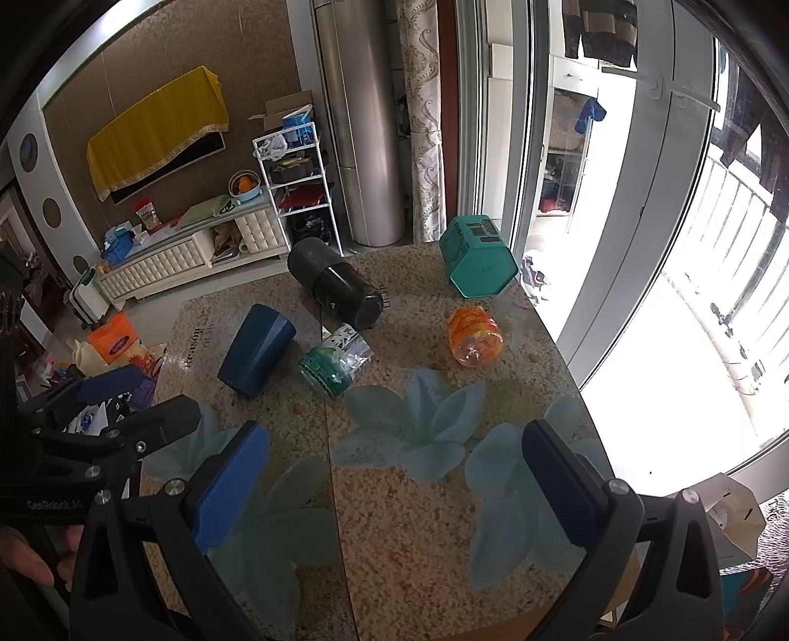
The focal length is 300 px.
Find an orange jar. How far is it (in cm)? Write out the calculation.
Location: (475, 335)
Edges: (467, 306), (481, 364)
Apparent size = √((481 - 467)² + (364 - 306)²) = 60 px
True size ≈ 7.5 cm
Distance from the camera = focal length · true size / apparent size = 300 · 7.5 / 60 = 37.5 cm
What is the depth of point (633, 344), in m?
0.570
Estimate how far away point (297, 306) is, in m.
0.485
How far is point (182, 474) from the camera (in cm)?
31.1
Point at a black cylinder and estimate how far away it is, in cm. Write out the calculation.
Location: (340, 290)
Edges: (318, 302), (351, 265)
Apparent size = √((351 - 318)² + (302 - 265)²) = 50 px
True size ≈ 7.1 cm
Distance from the camera = focal length · true size / apparent size = 300 · 7.1 / 50 = 42.6 cm
